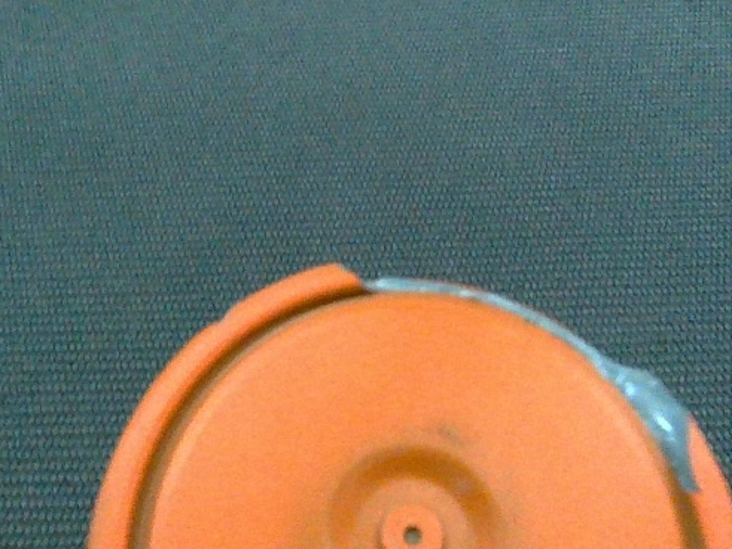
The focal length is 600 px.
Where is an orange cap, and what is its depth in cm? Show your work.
Pixel: (359, 469)
Edge pixels: (112, 460), (713, 460)
Apparent span = 713 - 112 = 601 px
Real span ≈ 6.9 cm
Depth = focal length × real span / apparent span = 600 × 6.9 / 601 = 6.9 cm
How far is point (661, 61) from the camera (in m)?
0.19
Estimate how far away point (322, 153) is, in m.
0.17
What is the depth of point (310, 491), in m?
0.07
